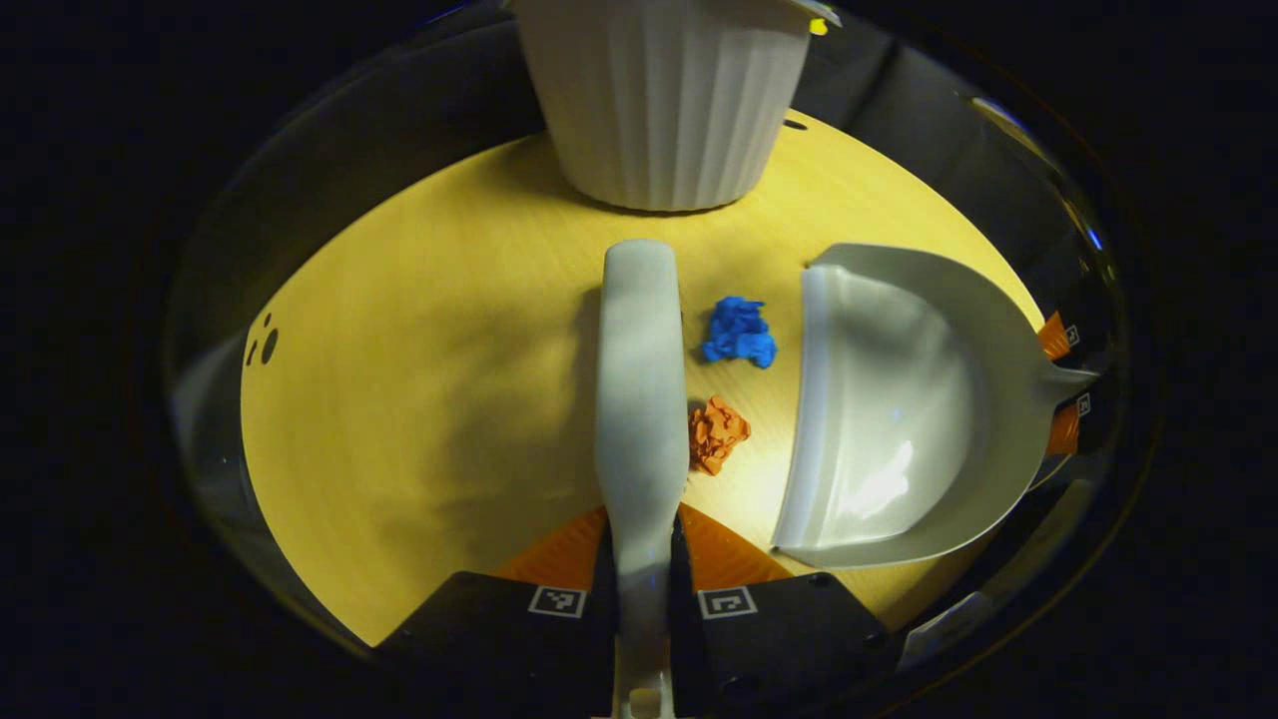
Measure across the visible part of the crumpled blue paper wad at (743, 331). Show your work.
Real span ≈ 3.4 cm
Edges: (709, 328), (771, 335)
Apparent span = √((771 - 709)² + (335 - 328)²) = 62 px
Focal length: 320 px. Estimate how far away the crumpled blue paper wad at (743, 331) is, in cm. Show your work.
Depth = focal length · real span / apparent span = 320 · 3.4 / 62 = 17.5 cm
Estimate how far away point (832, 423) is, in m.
0.15
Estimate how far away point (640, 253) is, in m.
0.14
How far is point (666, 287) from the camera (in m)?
0.14
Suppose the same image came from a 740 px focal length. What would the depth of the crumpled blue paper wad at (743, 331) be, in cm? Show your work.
Depth = focal length · real span / apparent span = 740 · 3.4 / 62 = 40.6 cm
